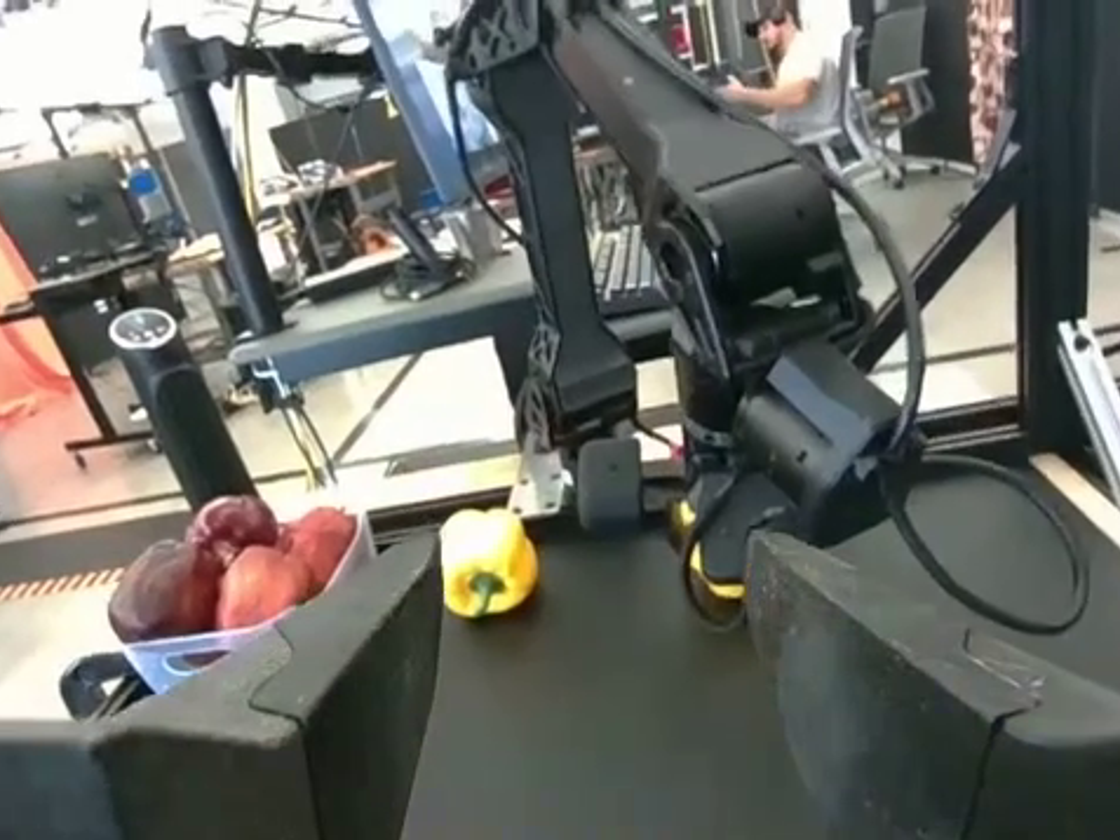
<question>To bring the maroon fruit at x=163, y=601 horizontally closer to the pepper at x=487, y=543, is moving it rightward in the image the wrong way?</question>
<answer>no</answer>
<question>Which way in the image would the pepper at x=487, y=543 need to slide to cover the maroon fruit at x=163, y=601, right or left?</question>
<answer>left</answer>
